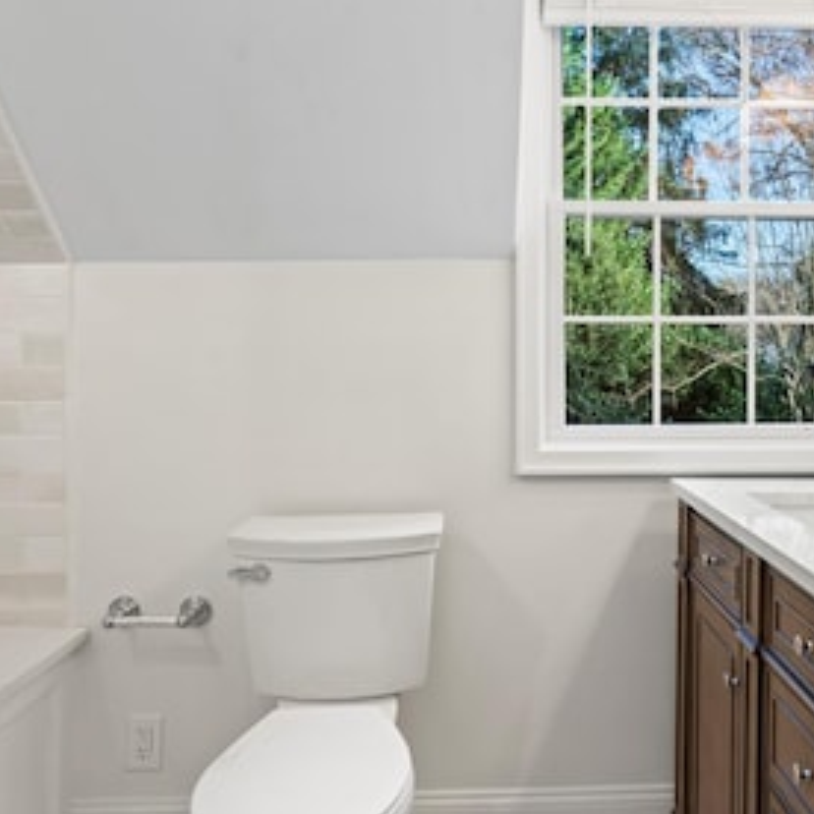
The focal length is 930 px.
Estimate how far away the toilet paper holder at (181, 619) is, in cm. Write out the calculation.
Edges: (104, 612), (213, 611)
Real size ≈ 25.3 cm
Size in the image = √((213 - 104)² + (612 - 611)²) = 109 px
Distance from the camera = focal length · real size / size in the image = 930 · 25.3 / 109 = 215.9 cm
